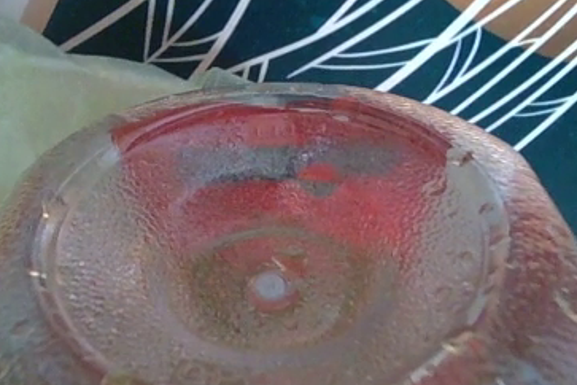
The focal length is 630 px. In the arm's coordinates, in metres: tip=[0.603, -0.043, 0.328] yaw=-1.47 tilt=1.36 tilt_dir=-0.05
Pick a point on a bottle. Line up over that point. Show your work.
Bottle: at (256, 293)
Spot straight below the gripper: (275, 355)
Offset right in the image ≈ -0.017 m
Offset up in the image ≈ -0.006 m (measured parallel to the ground, though from here the point appears above the landing spot)
Image right, in the arm's axes = (cos(yaw), sin(yaw)) = (cos(-1.47), sin(-1.47)) = (0.101, -0.995)
Image up, in the arm's axes = (-sin(yaw), cos(yaw)) = (0.995, 0.101)
Move = offset right × image right + offset up × image up = -0.017 × (0.101, -0.995) + (-0.006) × (0.995, 0.101) = (-0.008, 0.016) m
Goal = tip + move = (0.603, -0.043) + (-0.008, 0.016) = (0.595, -0.027) m
Length of the move = √((-0.008)² + 0.016²) = 0.018 m
Lined up before moving (within 0.02 m)? 0.018 < 0.02, so yes
